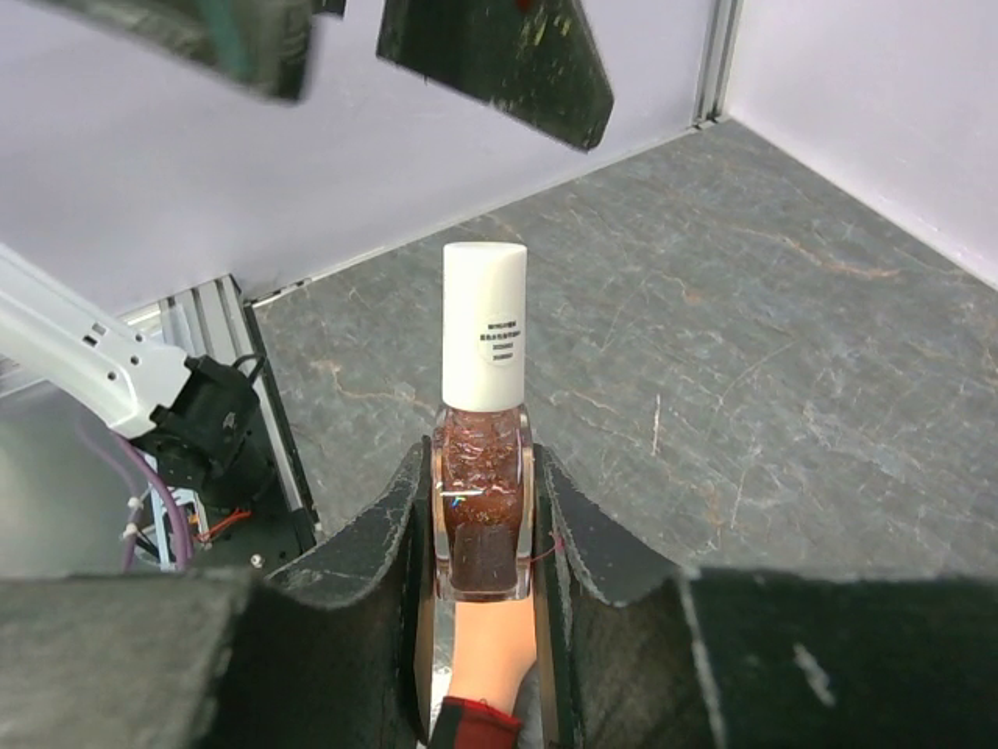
Question: Distance from the bottle near [484, 448] to the white cap near [484, 272]?
Answer: around 3.3cm

Question: Width of the bottle near [484, 448] please.
Answer: around 1.8cm

Question: Does the width of the white cap exceed 3cm? Yes or no?
Answer: no

